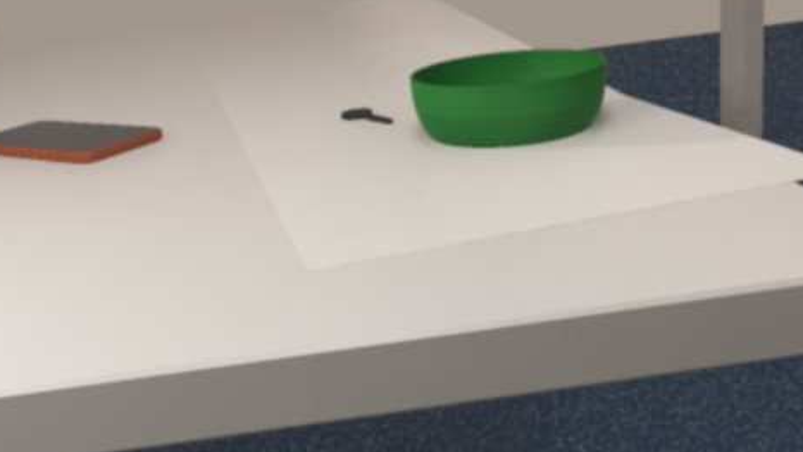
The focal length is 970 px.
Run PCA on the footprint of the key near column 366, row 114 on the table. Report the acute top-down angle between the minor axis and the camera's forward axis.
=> 48°
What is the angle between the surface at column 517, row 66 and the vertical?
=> 4°
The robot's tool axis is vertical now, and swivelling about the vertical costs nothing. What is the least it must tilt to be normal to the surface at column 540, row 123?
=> 73°
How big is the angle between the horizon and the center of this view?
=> 18°
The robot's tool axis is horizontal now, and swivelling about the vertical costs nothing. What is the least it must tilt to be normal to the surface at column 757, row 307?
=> 0°
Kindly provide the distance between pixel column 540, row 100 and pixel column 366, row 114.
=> 162 millimetres
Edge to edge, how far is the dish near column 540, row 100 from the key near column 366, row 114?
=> 30 millimetres
